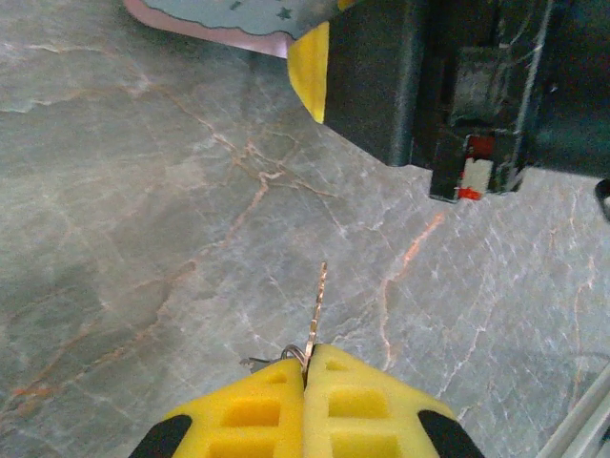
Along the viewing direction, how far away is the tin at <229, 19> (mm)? Approximately 150 millimetres
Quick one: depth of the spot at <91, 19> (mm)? Approximately 152 millimetres
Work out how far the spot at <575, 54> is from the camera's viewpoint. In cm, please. Approximately 9.6 centimetres
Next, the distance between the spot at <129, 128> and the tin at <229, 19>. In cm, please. Approximately 6.0 centimetres
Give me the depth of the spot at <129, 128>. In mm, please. Approximately 154 millimetres
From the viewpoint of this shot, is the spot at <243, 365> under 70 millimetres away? No
